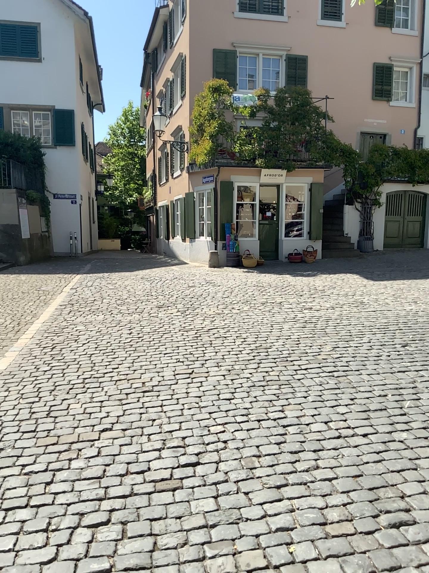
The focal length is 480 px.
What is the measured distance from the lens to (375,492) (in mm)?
2674

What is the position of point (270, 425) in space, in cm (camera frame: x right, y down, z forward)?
(41, 104, 354)

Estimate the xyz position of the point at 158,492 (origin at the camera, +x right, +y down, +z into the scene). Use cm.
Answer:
(-33, 119, 274)

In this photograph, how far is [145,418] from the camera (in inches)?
150

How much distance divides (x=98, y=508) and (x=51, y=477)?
0.49 meters

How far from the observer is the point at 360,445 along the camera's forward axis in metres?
3.20

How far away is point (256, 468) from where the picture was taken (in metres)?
2.96

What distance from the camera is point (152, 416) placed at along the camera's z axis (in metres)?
3.83

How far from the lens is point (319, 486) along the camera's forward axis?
2750 millimetres

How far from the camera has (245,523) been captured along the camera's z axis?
8.02 feet

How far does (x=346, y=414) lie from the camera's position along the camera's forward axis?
3.67 m

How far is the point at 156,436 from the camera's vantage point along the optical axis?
3.46 meters

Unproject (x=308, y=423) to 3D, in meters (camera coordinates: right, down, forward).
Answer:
(0.69, 1.03, 3.56)

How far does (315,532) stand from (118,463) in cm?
134
